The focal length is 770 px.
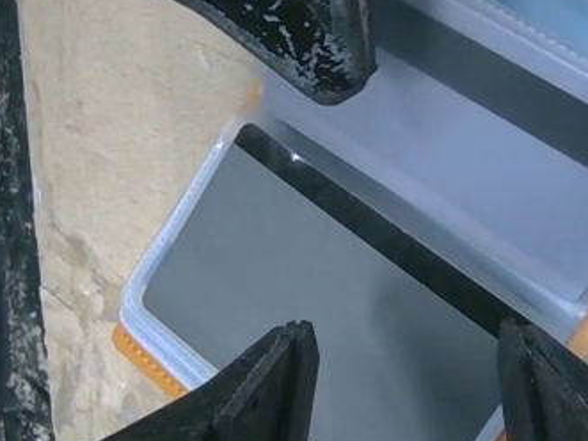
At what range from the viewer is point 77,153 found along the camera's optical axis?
234 mm

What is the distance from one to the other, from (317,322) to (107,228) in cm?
8.0

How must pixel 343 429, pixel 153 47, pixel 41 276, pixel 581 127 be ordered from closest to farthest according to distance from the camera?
pixel 581 127
pixel 343 429
pixel 153 47
pixel 41 276

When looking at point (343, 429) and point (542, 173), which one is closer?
point (542, 173)

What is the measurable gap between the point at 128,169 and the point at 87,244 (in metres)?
0.027

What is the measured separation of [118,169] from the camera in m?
0.228

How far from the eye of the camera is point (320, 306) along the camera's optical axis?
0.181 metres

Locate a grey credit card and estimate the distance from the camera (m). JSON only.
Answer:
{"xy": [334, 290], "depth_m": 0.179}

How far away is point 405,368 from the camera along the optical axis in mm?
171

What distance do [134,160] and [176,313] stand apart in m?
0.049

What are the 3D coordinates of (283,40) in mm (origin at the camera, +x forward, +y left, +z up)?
(129, 2, 30)

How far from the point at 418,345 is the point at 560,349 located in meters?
0.052

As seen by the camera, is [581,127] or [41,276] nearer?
[581,127]

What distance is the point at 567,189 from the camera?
15.5cm

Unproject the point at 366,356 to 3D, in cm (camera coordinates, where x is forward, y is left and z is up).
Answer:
(17.6, -1.7, -3.0)

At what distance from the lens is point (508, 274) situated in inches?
6.51

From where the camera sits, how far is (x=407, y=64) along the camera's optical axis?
16.0 cm

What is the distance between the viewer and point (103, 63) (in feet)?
0.743
